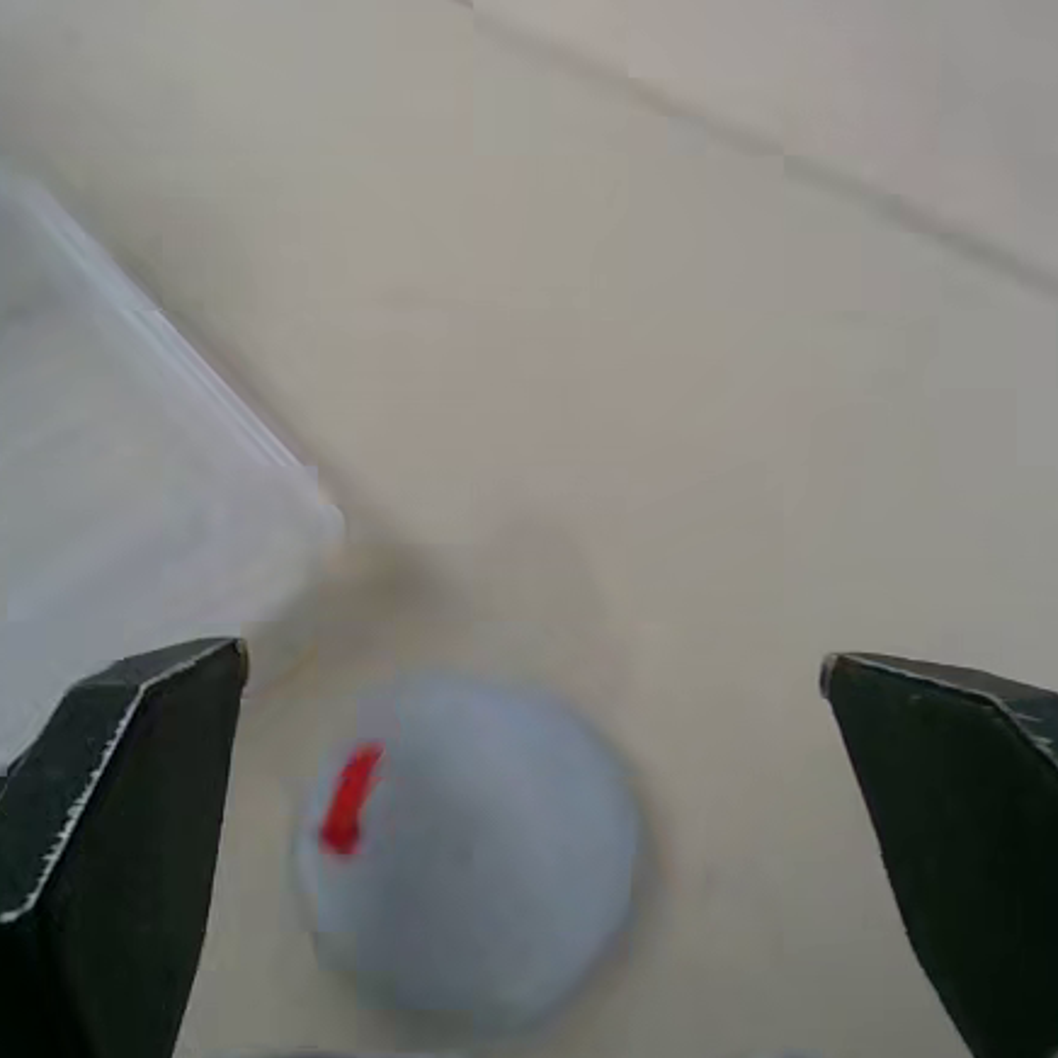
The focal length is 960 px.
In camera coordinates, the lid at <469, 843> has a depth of 0.142 meters.
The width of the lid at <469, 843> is 0.049 meters.
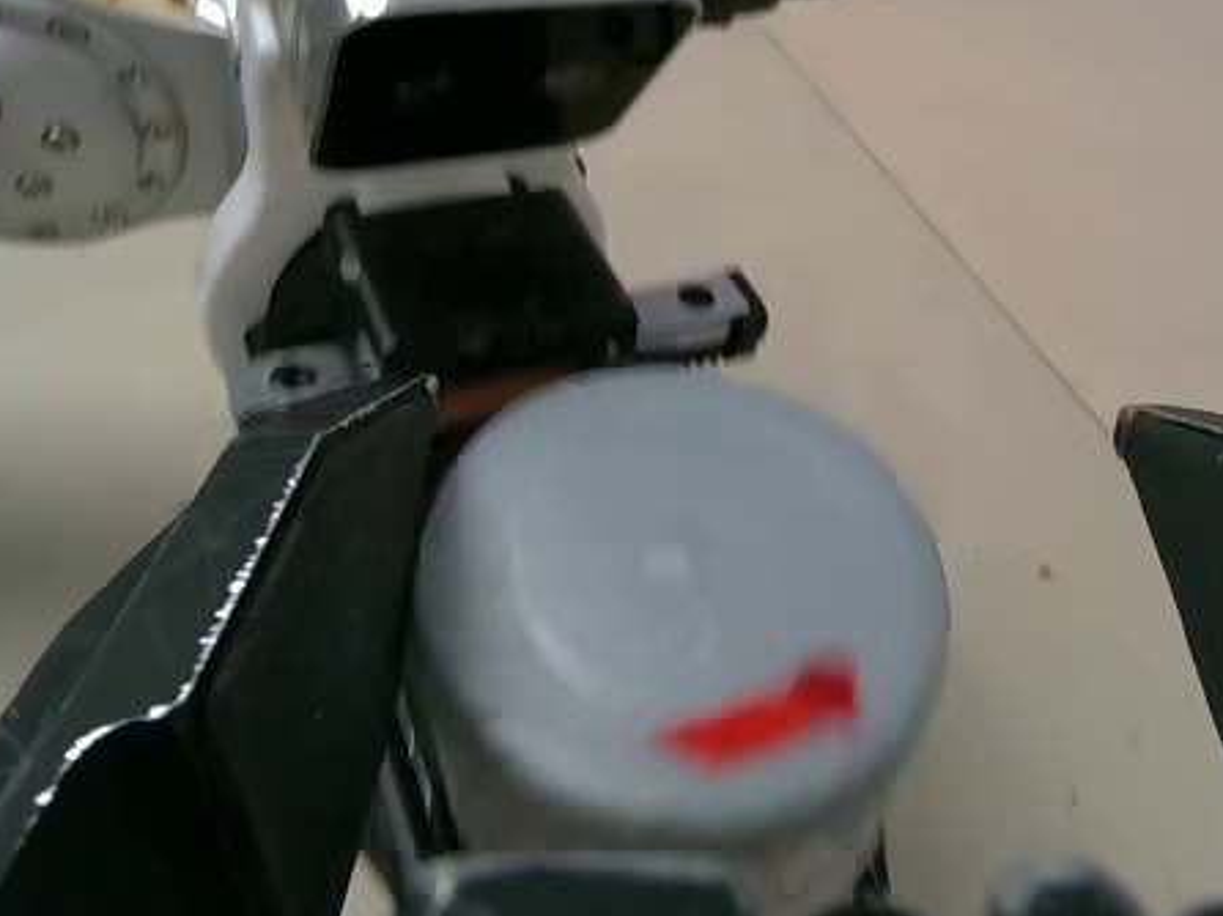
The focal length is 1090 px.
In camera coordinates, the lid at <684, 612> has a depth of 0.088 meters.
